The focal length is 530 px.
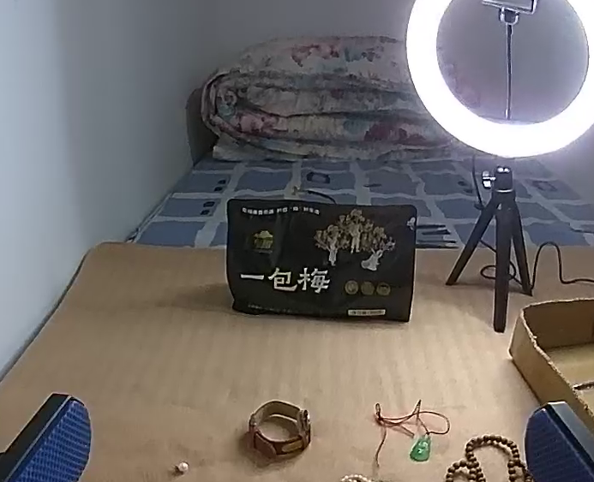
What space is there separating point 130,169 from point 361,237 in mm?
545

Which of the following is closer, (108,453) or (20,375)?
(108,453)

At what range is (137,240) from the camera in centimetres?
94.1

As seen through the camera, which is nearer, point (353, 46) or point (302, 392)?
point (302, 392)

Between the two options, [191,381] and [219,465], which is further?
[191,381]

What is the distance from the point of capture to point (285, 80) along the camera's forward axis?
4.331 feet

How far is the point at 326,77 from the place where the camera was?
1.314m

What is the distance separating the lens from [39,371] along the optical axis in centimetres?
54.4

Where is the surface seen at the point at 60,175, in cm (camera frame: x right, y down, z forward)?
(-34.1, -9.6, 70.5)

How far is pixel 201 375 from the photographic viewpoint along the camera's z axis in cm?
55.4

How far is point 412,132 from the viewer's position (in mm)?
1383

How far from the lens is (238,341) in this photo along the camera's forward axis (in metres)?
0.618

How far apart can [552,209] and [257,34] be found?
1.127 m

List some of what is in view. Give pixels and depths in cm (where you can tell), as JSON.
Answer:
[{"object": "ring light", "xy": [513, 49]}, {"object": "black pouch", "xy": [322, 274], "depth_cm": 65.1}, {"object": "bed", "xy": [147, 364], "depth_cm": 56.7}]

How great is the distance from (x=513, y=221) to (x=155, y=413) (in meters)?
0.490

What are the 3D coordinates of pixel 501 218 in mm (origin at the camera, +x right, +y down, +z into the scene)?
(259, -29, 637)

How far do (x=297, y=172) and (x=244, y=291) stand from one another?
0.680 m

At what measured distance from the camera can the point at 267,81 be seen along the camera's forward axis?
4.333ft
